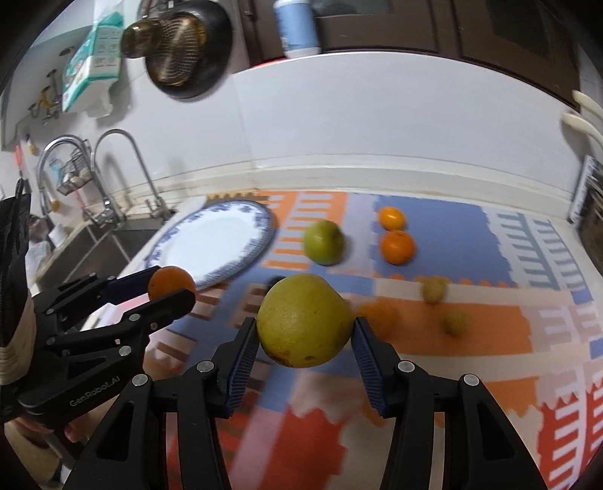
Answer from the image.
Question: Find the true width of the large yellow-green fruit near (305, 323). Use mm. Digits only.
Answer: 47

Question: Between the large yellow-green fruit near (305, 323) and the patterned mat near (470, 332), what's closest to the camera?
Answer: large yellow-green fruit

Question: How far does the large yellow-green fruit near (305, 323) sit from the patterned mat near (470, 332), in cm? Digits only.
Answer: 17.9

